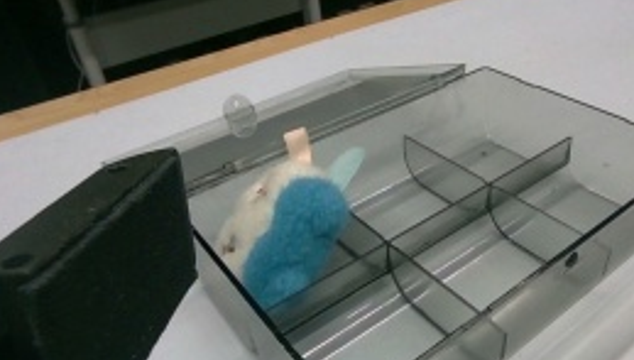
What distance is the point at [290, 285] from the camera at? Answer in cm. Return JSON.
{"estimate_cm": 19.5}
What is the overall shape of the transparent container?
Rectangular
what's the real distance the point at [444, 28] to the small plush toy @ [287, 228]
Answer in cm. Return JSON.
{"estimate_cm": 34.5}
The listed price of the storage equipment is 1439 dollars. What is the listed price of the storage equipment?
1439 dollars
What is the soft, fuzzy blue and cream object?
A plush toy
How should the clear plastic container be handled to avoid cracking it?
Gently, without squeezing hard
